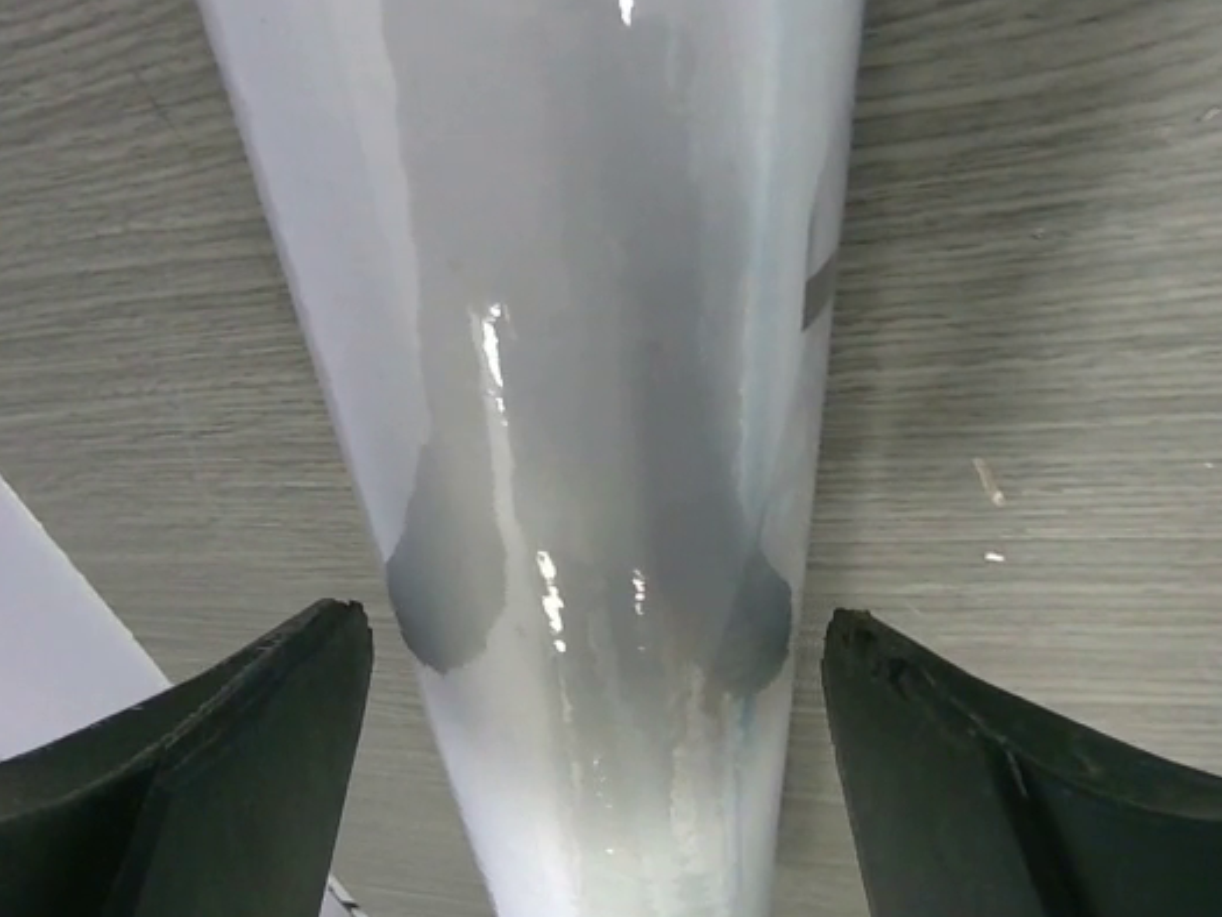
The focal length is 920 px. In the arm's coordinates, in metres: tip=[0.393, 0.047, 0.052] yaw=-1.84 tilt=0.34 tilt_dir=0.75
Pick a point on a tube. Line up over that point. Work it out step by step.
Tube: at (548, 164)
Spot straight below the gripper: (593, 617)
Offset right in the image ≈ 0.002 m
Offset up in the image ≈ 0.082 m
Image right, in the arm's axes = (cos(yaw), sin(yaw)) = (cos(-1.84), sin(-1.84)) = (-0.266, -0.964)
Image up, in the arm's axes = (-sin(yaw), cos(yaw)) = (0.964, -0.266)
Move = offset right × image right + offset up × image up = 0.002 × (-0.266, -0.964) + 0.082 × (0.964, -0.266) = (0.079, -0.024) m
Target = tip + move = (0.393, 0.047) + (0.079, -0.024) = (0.472, 0.023) m
Length of the move = √(0.079² + (-0.024)²) = 0.083 m
Lined up to begin with (within 0.02 m)? 0.083 ≥ 0.02, so no
